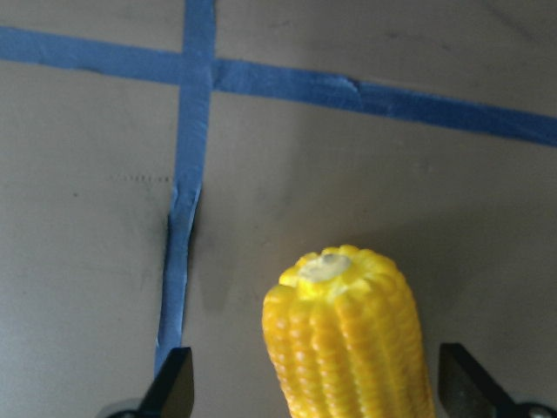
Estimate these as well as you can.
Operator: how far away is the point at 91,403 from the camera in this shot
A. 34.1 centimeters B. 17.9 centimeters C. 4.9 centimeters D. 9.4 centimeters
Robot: B. 17.9 centimeters
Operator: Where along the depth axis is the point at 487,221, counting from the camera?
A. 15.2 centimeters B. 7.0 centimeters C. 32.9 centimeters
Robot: A. 15.2 centimeters
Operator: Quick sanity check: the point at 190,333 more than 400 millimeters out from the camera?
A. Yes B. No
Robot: B. No
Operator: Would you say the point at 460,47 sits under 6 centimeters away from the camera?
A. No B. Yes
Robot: A. No
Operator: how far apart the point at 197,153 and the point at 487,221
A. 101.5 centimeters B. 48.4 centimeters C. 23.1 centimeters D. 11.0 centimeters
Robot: D. 11.0 centimeters
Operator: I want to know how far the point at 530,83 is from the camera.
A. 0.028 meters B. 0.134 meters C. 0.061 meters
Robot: B. 0.134 meters
